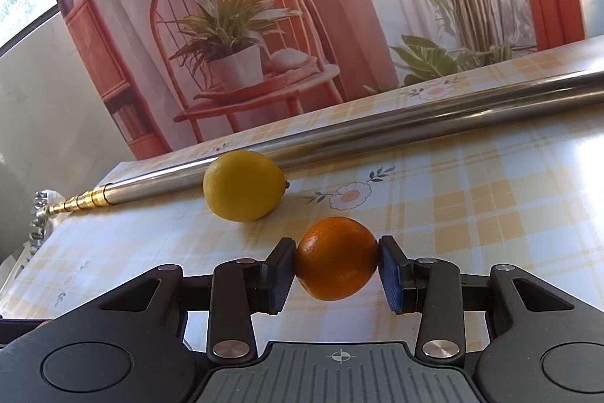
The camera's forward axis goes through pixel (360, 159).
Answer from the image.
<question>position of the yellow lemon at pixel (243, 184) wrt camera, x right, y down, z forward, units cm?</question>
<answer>(-6.8, 1.6, 25.0)</answer>
